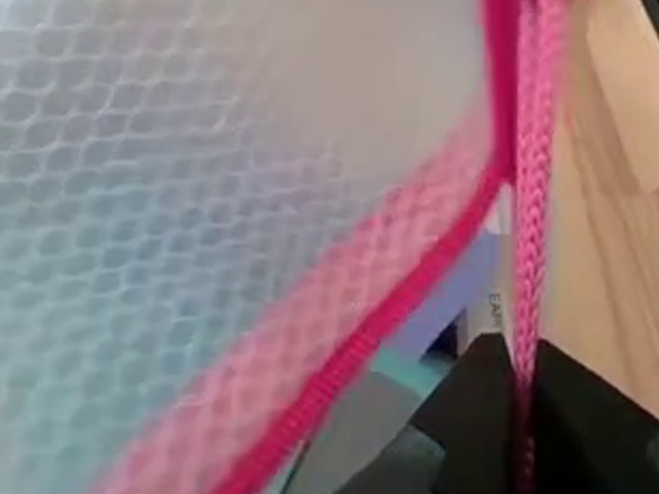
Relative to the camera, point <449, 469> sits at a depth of 6.3 cm.
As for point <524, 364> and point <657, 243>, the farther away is point <657, 243>.
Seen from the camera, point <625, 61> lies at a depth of 26.1 cm.
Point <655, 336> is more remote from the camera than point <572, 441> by 14.2 cm.
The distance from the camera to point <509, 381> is 8.6 cm.
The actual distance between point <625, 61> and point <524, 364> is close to 21.4 cm.
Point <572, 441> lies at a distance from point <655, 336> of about 16.3 cm.
